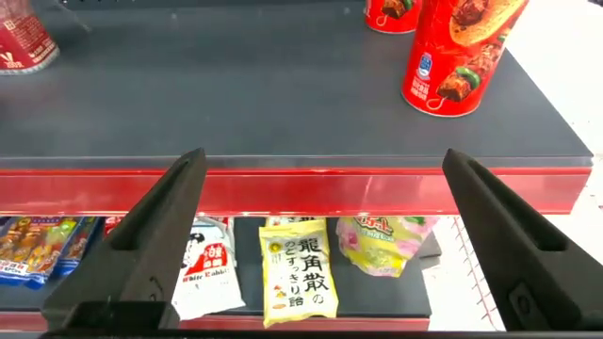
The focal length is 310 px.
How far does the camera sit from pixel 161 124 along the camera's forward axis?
10.38 inches

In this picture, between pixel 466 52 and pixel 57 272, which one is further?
pixel 57 272

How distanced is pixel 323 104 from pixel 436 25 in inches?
4.14

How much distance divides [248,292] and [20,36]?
45.4 centimetres

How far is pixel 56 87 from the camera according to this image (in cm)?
30.8

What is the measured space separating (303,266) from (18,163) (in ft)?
1.274

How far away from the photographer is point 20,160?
0.243m

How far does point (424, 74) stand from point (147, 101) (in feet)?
0.807

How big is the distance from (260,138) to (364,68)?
0.136 meters

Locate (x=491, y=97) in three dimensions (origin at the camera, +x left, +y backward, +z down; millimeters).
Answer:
(-171, -274, -64)

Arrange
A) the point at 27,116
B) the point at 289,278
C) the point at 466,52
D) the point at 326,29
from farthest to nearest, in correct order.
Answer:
the point at 289,278, the point at 326,29, the point at 27,116, the point at 466,52

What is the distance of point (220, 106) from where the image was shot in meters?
0.276

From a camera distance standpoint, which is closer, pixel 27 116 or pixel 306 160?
pixel 306 160

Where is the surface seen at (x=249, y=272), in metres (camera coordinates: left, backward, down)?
(0.090, -0.550, 0.186)

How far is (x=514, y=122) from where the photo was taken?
25.1cm

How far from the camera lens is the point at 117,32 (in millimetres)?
373

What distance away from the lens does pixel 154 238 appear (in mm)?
78

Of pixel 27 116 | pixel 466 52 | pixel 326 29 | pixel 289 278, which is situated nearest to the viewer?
pixel 466 52

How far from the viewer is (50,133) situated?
263mm

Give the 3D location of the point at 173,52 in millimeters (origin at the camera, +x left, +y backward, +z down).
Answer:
(138, -338, -128)

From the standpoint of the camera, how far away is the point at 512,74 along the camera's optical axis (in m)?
0.293

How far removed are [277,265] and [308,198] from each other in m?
0.303
